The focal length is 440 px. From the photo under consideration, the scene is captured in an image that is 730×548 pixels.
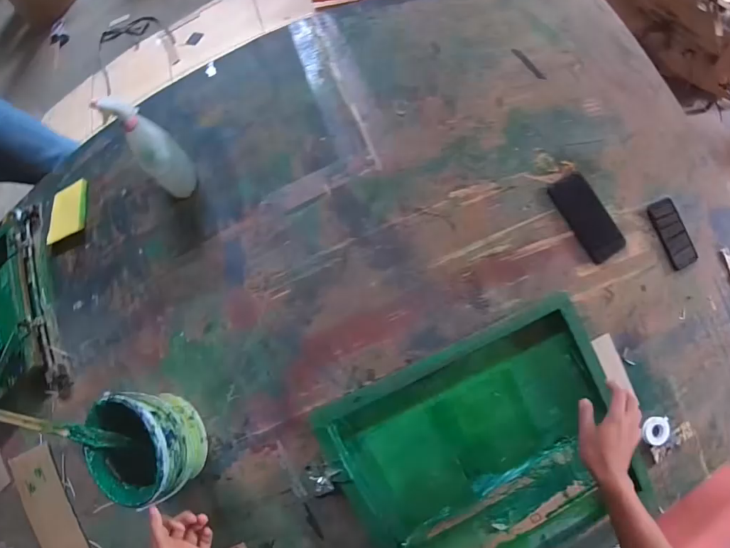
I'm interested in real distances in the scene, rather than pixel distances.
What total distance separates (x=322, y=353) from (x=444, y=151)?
402 mm

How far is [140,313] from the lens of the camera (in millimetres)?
755

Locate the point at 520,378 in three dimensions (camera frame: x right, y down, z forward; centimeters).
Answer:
(24.2, 16.5, 64.3)

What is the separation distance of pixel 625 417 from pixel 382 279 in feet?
1.401

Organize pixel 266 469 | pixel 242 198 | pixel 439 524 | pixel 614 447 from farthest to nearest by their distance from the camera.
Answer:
pixel 242 198, pixel 266 469, pixel 439 524, pixel 614 447

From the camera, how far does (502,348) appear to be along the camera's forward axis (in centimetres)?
64.5

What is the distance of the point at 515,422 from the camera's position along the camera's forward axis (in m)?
0.630

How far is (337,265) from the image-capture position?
2.359ft

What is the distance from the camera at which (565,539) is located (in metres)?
0.577

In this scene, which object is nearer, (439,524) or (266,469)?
(439,524)

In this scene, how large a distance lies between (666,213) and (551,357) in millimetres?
380

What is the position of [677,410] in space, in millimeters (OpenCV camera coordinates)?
(559, 248, 618)

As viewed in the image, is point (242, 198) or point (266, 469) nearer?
point (266, 469)

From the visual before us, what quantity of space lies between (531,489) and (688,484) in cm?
34.7

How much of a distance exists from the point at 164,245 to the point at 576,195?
762mm

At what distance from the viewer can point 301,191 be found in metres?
0.756

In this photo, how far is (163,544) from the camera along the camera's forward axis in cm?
44.2

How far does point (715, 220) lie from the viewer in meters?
0.685

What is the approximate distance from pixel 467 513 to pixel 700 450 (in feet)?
1.560

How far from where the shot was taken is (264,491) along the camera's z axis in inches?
25.73

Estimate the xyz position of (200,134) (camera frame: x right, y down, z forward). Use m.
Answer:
(-0.336, -0.269, 0.789)

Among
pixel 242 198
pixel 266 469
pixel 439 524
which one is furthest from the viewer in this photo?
pixel 242 198
